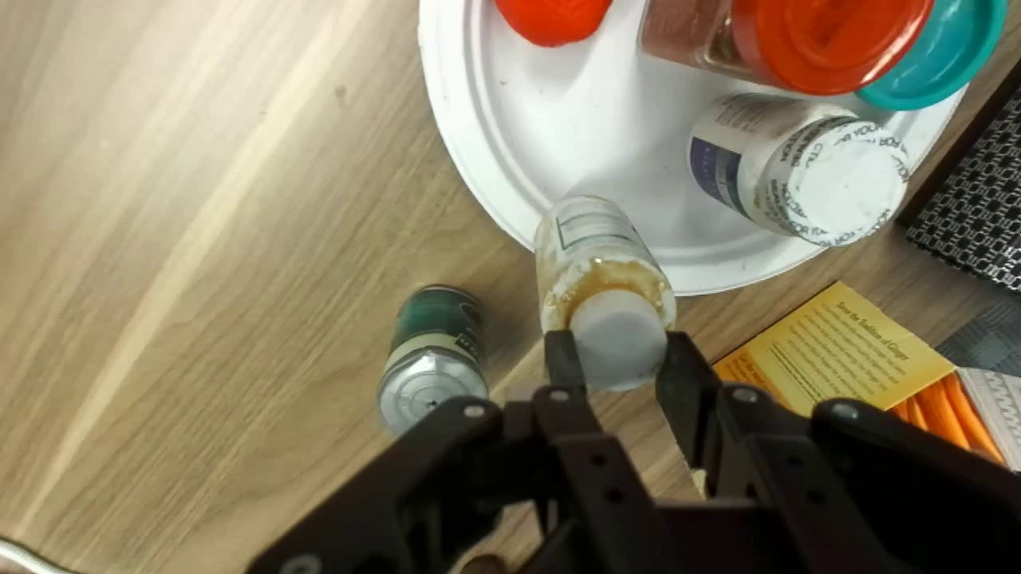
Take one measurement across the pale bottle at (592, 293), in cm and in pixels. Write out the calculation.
Physical size ≈ 4.1 cm
Endpoints: (537, 298), (671, 287)
Size in the image = √((671 − 537)² + (298 − 287)²) = 134 px
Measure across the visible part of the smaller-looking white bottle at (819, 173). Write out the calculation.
Physical size ≈ 8.3 cm
Endpoints: (691, 136), (900, 197)
Size in the image = √((900 − 691)² + (197 − 136)²) = 218 px
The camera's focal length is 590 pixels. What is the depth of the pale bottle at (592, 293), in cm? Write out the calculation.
Depth = focal length × physical size / size in the image = 590 × 4.1 / 134 = 18.1 cm
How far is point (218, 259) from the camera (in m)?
0.271
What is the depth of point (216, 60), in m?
0.236
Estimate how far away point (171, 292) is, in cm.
27.7
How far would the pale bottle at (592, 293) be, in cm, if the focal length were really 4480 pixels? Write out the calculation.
Depth = focal length × physical size / size in the image = 4480 × 4.1 / 134 = 137.1 cm
